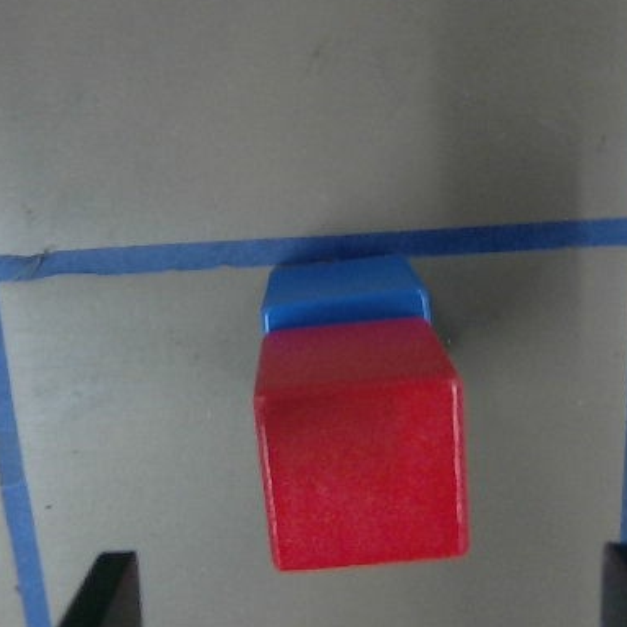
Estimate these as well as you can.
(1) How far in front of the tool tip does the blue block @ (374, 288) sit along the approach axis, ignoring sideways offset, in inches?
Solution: 3 in ahead.
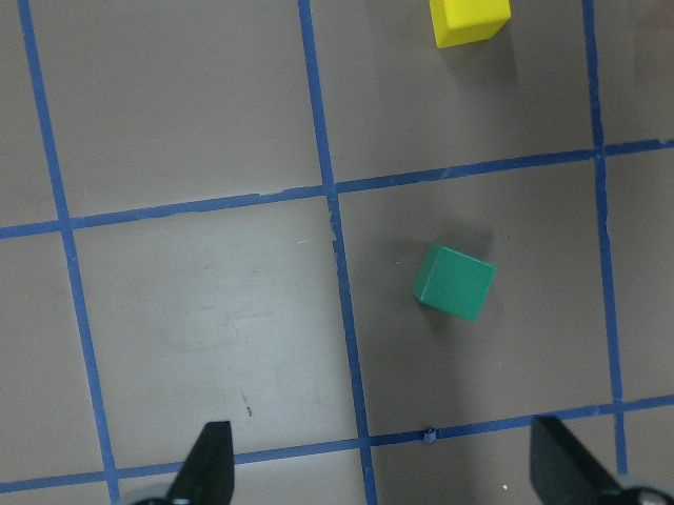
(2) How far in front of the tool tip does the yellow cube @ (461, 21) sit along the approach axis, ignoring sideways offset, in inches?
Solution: 9 in ahead.
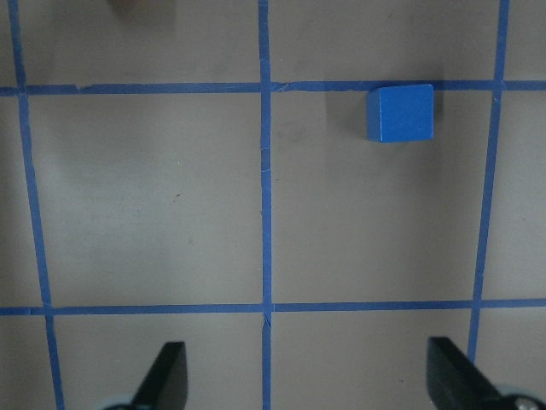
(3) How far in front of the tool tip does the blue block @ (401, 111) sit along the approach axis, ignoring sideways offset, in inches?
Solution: 8 in ahead.
